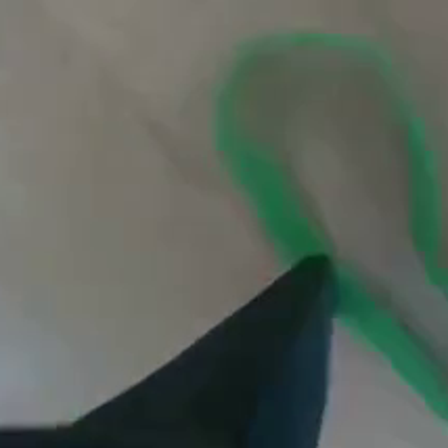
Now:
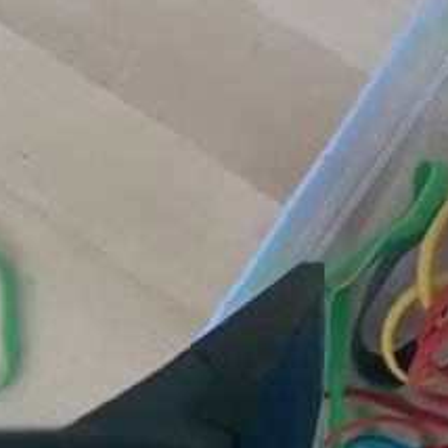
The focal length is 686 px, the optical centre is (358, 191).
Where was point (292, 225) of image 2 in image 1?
out of view
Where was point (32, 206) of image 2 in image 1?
out of view
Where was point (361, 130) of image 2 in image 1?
out of view
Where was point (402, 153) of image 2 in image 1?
out of view
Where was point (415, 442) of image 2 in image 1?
out of view
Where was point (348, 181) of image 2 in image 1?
out of view
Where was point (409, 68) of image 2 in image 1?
out of view
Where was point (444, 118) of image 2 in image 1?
out of view
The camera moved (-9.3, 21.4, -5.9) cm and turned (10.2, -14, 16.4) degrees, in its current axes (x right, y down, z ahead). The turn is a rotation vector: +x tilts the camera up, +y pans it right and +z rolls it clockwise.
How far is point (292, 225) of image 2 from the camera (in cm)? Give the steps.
Match in image 1: out of view, so can't triangulate
Estimated depth ≈ 20.9 cm
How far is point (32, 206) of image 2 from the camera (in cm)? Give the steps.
Match in image 1: out of view, so can't triangulate
Estimated depth ≈ 22.5 cm
